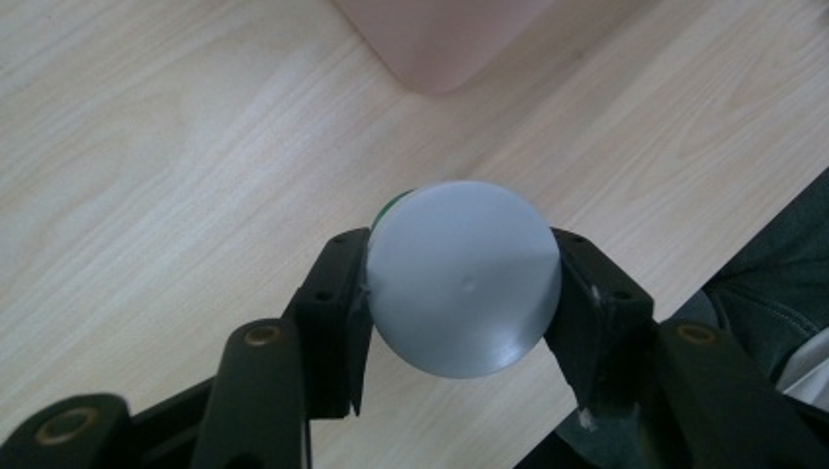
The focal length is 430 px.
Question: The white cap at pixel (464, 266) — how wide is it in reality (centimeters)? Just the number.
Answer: 3.9

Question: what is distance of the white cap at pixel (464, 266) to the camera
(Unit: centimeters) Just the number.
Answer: 8.4

